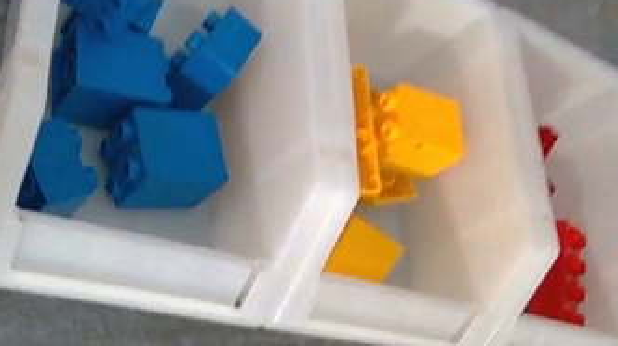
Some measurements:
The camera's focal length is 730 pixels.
I'd like the distance from the camera to the smooth blue brick at 216,51. In centimeters, please. Leave out the unit.
Answer: 30.5
For a two-finger grasp, how wide is the blue lego at 162,153? In centimeters, please. Leave out the unit.
Answer: 5.0
Let me know the depth of the blue lego at 162,153. In centimeters, please. Leave out the unit.
Answer: 29.1
